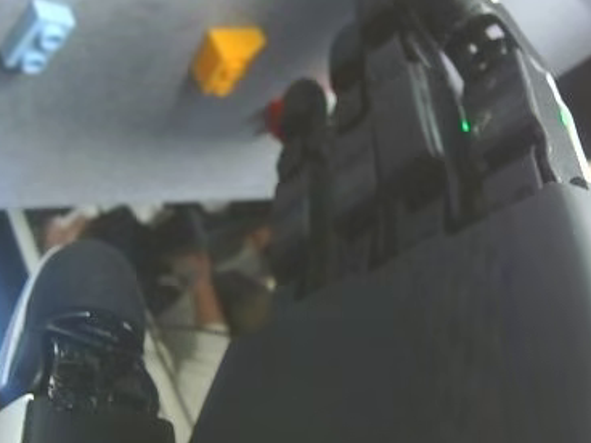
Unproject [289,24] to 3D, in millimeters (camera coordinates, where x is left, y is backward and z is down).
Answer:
(3, -304, -116)

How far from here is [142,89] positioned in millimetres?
300

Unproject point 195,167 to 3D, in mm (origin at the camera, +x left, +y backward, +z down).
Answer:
(82, -435, -44)

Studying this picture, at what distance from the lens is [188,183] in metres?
0.460

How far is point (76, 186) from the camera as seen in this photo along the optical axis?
37.6cm

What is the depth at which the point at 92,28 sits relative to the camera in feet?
0.780

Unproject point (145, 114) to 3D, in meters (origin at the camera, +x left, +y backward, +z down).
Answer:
(0.092, -0.328, -0.066)

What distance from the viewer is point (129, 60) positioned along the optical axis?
0.271 m

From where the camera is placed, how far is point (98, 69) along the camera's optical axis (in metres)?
0.268

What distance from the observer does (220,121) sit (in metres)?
0.381

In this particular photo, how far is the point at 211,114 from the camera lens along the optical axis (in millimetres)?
365

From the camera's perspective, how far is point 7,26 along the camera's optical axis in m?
0.216
